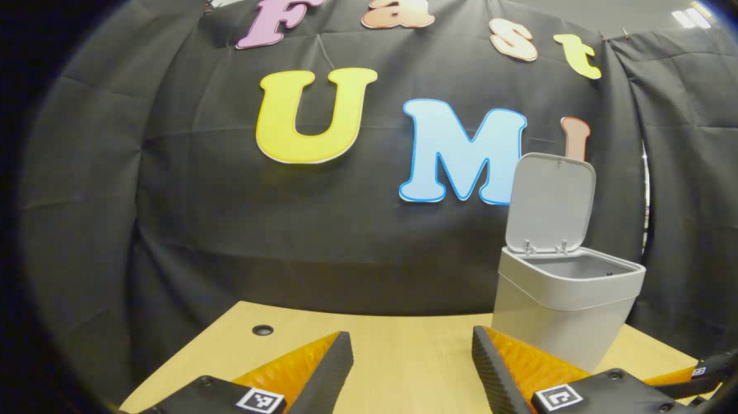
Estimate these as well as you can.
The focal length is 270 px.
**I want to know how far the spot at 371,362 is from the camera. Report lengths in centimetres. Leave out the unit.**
48.3

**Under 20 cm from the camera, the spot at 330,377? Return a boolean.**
True

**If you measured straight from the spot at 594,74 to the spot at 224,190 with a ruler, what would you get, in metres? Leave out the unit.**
1.345

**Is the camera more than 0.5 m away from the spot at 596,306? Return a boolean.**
False

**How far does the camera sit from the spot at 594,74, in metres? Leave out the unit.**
0.585

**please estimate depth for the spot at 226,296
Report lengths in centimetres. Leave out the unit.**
72.1

